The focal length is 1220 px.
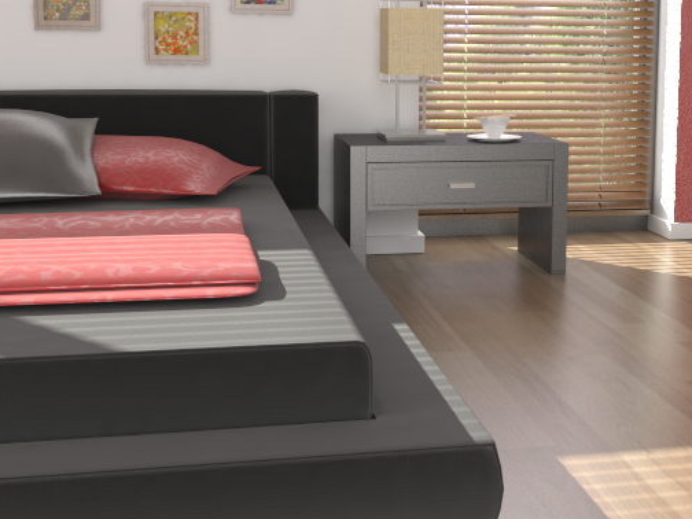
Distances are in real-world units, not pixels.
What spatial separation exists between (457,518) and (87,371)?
0.59m

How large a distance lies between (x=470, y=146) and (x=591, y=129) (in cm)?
98

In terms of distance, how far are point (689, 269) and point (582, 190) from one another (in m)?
0.75

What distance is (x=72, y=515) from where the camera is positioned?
1.73 metres

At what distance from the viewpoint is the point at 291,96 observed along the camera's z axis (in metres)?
3.92

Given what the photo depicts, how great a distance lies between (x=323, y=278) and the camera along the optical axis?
238cm

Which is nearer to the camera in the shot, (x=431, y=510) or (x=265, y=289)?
(x=431, y=510)

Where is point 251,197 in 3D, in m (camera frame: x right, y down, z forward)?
(-0.26, -0.18, 3.44)

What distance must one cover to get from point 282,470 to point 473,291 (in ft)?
6.39

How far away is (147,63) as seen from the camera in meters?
4.02

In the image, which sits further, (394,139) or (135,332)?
(394,139)

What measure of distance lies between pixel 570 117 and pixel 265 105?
1.26 metres

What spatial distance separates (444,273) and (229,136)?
31.9 inches

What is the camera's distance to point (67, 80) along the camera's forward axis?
4.01 metres

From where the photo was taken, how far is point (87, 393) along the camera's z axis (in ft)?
6.11

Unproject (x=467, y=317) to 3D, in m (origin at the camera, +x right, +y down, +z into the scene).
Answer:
(0.33, 0.16, 3.33)

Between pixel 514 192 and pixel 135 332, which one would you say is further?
pixel 514 192

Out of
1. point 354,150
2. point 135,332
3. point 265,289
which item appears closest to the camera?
point 135,332

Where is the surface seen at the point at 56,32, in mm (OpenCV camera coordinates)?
(-920, -729, 3971)

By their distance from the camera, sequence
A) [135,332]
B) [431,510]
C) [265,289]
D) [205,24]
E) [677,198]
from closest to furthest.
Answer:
[431,510], [135,332], [265,289], [205,24], [677,198]

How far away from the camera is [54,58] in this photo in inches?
157

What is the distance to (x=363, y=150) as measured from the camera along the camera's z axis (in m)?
3.73

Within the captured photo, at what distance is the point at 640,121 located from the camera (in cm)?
459
